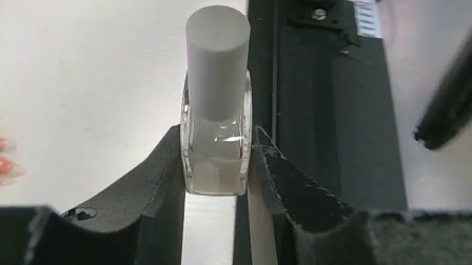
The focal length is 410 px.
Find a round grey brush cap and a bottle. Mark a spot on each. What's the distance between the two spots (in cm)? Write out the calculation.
Round grey brush cap: at (216, 29), depth: about 9.7 cm
Bottle: at (216, 121), depth: about 11.2 cm
Difference across the image: about 2.3 cm
Depth difference = 11.2 - 9.7 = 1.5 cm
Straight-line distance = sqrt(difference across the image^2 + depth difference^2) = sqrt(2.3^2 + 1.5^2) = 2.7 cm
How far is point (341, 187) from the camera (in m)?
0.40
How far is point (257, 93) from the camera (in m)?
0.44
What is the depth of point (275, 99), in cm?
43.9
